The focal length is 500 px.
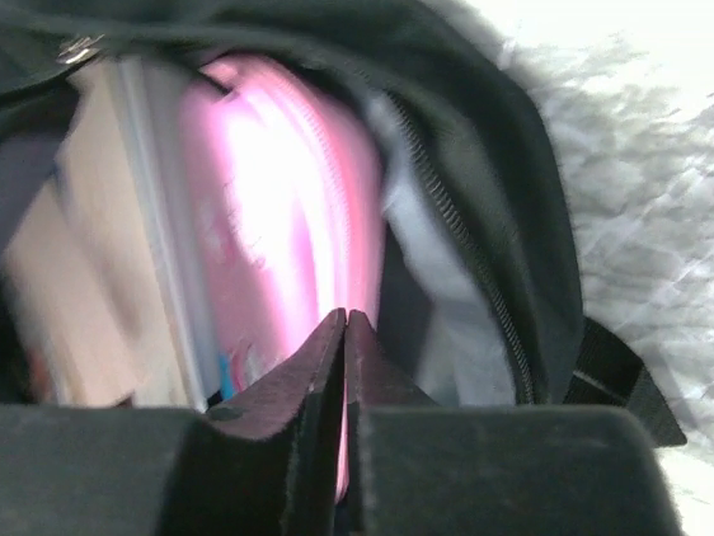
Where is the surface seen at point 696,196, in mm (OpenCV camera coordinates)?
(109, -23, 157)

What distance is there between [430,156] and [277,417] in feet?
0.299

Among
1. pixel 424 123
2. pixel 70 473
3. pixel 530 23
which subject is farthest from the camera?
pixel 530 23

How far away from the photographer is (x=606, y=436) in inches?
1.29

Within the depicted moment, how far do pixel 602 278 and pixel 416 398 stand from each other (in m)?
0.132

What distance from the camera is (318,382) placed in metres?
0.090

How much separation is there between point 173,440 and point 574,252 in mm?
167

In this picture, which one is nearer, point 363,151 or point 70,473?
point 70,473

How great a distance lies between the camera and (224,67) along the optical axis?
15.9 cm

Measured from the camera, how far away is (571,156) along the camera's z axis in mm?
175

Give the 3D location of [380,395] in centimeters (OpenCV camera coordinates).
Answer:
(0.4, 2.1, 8.4)

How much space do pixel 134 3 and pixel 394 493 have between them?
0.189m

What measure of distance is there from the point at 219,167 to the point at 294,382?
0.110 m

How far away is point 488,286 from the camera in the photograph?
143 mm

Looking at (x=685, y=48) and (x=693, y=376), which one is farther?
(x=693, y=376)

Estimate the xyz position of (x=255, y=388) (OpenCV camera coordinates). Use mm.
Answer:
(-18, 21, 89)

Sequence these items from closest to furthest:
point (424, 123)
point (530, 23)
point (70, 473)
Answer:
point (70, 473) < point (424, 123) < point (530, 23)

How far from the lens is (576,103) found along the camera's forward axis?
0.548ft

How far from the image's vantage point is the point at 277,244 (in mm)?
172

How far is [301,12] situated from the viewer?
6.30 inches

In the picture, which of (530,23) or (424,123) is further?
(530,23)

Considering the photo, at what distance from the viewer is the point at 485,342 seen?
0.153 m

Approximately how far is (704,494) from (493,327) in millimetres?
131
